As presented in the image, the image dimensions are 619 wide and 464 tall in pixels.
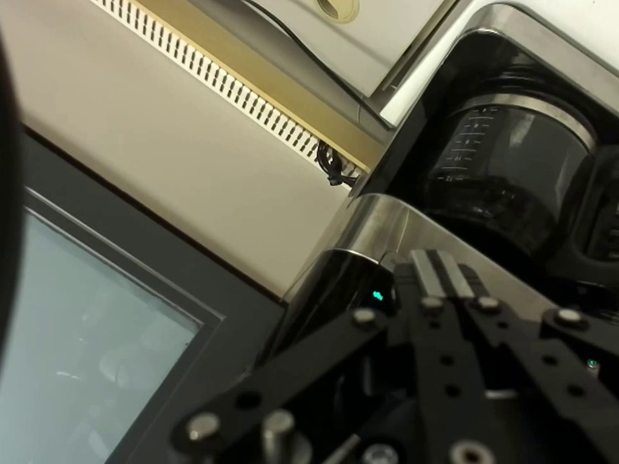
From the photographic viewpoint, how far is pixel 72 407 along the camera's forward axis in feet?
1.935

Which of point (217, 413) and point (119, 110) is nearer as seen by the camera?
point (217, 413)

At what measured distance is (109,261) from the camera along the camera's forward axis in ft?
1.931

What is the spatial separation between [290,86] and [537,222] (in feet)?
1.485

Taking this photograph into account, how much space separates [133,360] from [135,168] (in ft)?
0.795

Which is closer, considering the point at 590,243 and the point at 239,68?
the point at 590,243

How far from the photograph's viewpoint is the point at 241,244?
62.7 centimetres

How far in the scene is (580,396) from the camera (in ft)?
0.277

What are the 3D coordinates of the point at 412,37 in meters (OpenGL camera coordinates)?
(0.141, 0.266, -0.638)

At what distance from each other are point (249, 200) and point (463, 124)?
346 mm

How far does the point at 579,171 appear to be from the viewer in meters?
0.342

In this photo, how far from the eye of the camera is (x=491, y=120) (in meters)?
0.368

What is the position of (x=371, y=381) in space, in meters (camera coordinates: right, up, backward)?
(0.016, -0.038, -0.121)

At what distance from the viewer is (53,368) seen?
1.954ft

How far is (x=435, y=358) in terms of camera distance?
97 mm

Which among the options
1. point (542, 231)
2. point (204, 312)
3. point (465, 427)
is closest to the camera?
point (465, 427)

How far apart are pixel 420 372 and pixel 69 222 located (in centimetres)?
57.9

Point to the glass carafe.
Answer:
(513, 160)
